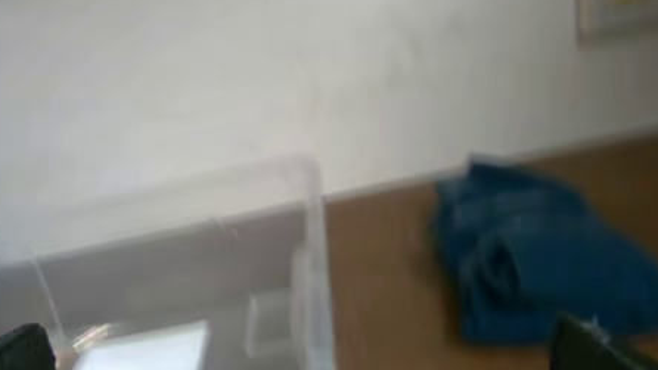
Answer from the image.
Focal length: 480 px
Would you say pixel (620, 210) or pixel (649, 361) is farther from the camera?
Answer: pixel (620, 210)
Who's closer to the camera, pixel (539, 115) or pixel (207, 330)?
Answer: pixel (207, 330)
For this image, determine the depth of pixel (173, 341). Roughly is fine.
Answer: about 433 mm
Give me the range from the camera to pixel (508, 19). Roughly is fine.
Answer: about 574 mm
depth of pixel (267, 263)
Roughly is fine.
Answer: about 472 mm
